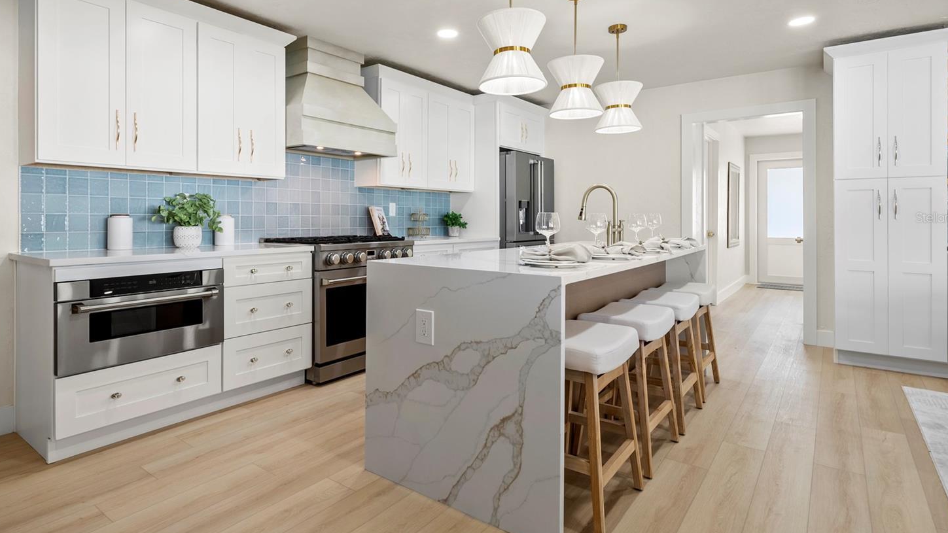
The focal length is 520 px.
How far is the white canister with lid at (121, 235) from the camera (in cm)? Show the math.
Edge pixels: (119, 213), (119, 251)
True size: about 20.9 cm
Apparent size = 251 - 213 = 38 px
Depth = focal length * true size / apparent size = 520 * 20.9 / 38 = 286.0 cm
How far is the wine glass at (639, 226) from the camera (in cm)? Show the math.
Edge pixels: (642, 214), (636, 243)
True size: about 17.7 cm
Apparent size = sqrt((642 - 636)^2 + (243 - 214)^2) = 30 px
Depth = focal length * true size / apparent size = 520 * 17.7 / 30 = 306.8 cm
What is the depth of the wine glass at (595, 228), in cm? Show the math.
Edge pixels: (596, 213), (596, 245)
True size: about 16.8 cm
Apparent size = 245 - 213 = 32 px
Depth = focal length * true size / apparent size = 520 * 16.8 / 32 = 273.0 cm
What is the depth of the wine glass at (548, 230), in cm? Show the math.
Edge pixels: (548, 212), (548, 255)
True size: about 19.5 cm
Apparent size = 255 - 212 = 43 px
Depth = focal length * true size / apparent size = 520 * 19.5 / 43 = 235.8 cm
